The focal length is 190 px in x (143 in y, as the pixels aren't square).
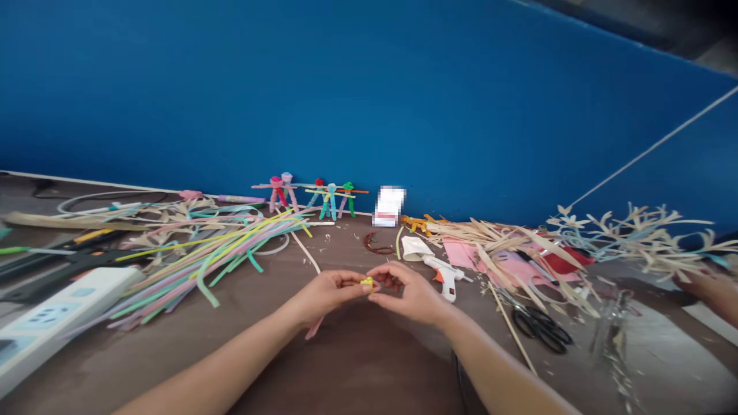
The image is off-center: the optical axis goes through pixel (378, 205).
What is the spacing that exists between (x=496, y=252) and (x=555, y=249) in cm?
15.6

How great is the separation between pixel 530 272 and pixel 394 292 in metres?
0.411

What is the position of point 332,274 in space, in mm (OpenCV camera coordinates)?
(-67, 134, 271)

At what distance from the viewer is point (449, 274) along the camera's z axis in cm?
41.0

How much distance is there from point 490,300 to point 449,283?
0.101 meters

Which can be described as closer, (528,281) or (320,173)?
(528,281)

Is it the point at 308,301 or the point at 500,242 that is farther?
the point at 500,242

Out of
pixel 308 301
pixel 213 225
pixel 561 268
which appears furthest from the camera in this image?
pixel 561 268

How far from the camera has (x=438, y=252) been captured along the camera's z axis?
49.3 centimetres

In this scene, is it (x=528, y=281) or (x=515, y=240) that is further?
(x=515, y=240)

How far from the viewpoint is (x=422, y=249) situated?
1.470ft

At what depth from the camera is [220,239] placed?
13.87 inches

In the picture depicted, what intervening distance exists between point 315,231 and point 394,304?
0.299 m

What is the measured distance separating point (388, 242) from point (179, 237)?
0.436 metres

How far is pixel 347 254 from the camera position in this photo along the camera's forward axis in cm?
42.8

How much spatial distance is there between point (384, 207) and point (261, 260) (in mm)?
319

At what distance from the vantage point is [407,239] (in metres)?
0.468

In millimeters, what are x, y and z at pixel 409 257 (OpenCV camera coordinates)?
(73, 164, 441)

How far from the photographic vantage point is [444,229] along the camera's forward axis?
0.561 m

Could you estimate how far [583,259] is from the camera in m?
0.461

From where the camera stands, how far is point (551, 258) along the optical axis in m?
0.541

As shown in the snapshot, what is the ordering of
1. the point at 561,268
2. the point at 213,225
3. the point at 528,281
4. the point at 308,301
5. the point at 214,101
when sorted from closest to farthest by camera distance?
the point at 308,301, the point at 213,225, the point at 528,281, the point at 561,268, the point at 214,101

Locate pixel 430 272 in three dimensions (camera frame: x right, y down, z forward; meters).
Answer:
(0.121, 0.205, 0.428)
